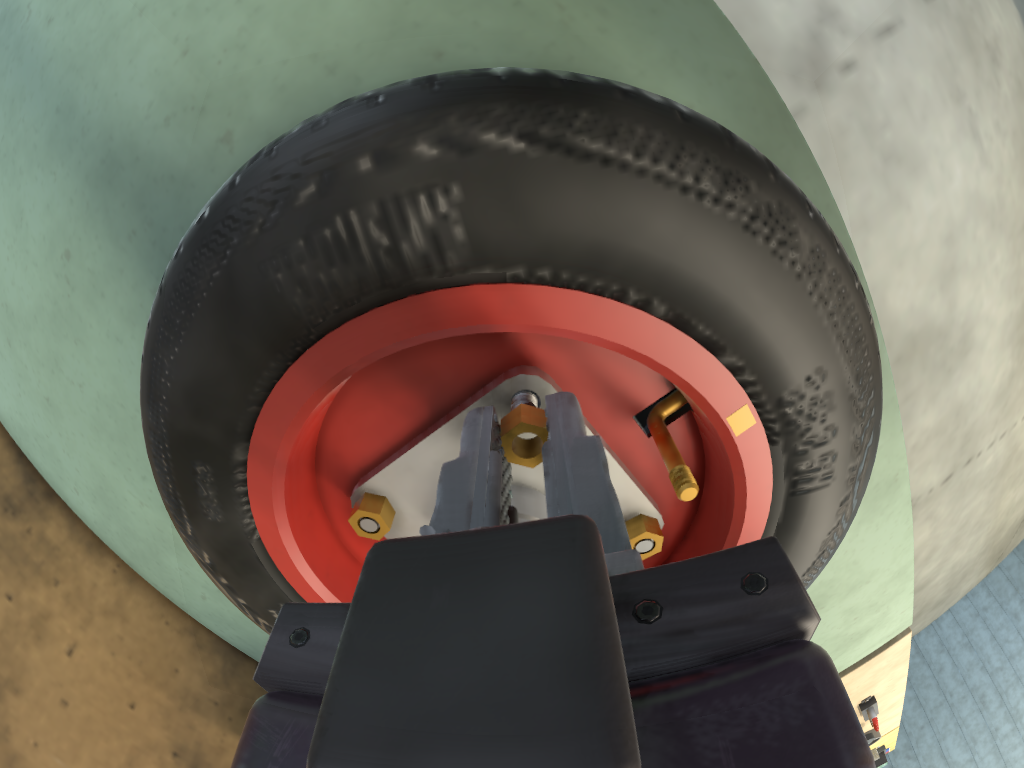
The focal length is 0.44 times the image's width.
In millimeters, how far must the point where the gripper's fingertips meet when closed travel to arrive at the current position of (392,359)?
60

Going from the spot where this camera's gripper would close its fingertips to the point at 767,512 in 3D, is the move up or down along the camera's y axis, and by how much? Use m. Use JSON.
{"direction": "down", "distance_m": 0.038}

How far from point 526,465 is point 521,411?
19 mm

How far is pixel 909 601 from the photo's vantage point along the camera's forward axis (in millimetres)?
378

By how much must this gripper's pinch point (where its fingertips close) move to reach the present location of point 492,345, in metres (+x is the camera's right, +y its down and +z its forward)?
(-0.013, -0.032, 0.010)

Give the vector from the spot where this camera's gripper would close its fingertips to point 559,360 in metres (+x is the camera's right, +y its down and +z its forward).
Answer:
(0.013, -0.026, 0.012)

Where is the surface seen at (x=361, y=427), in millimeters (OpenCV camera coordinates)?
(-65, 19, 184)

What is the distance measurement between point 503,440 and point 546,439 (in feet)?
0.047

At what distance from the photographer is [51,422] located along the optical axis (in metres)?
0.263

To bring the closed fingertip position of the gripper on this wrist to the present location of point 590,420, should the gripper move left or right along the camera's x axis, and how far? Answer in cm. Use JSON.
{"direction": "right", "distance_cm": 2.7}

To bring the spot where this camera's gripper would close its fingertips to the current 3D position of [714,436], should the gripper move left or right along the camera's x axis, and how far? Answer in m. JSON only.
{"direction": "right", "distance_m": 0.074}

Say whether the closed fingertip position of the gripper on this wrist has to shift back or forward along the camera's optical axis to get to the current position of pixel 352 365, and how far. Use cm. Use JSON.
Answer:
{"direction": "back", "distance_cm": 2.0}

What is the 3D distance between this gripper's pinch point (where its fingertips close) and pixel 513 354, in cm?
3.1

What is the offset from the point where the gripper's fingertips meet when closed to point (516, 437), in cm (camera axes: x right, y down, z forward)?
(-0.4, 0.2, 0.3)

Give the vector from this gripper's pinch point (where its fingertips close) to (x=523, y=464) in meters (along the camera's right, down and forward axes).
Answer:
(-0.001, 0.010, -0.005)

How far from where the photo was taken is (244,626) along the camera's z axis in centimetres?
37.5

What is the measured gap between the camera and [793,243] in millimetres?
112

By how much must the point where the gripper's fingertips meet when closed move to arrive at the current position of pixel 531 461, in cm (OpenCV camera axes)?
(0.1, 0.9, -0.5)

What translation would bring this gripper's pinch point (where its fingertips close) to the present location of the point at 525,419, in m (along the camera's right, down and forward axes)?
(-0.001, -0.006, -0.011)

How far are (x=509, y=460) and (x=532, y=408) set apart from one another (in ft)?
0.064
